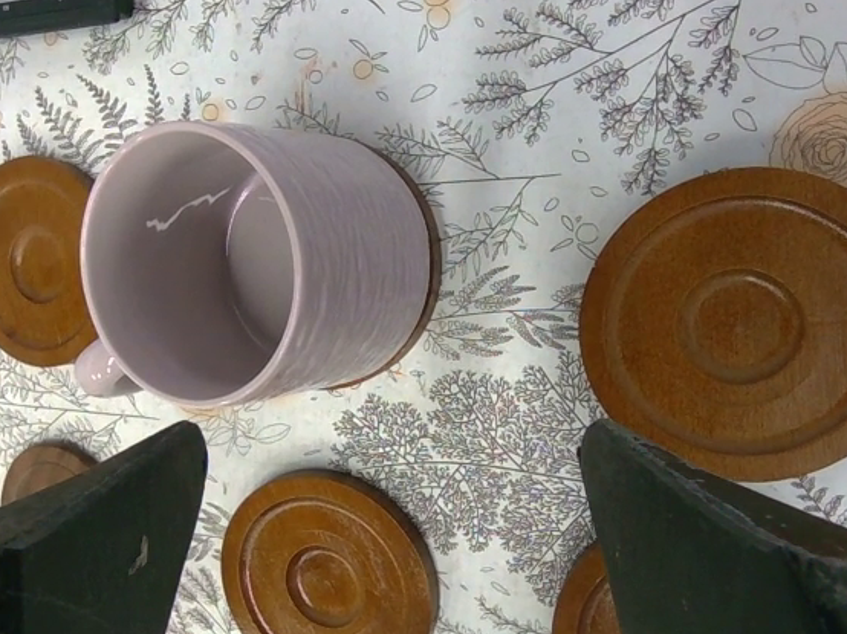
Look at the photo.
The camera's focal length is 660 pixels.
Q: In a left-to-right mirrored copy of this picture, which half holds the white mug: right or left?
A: right
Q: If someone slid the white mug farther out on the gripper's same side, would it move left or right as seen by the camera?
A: left
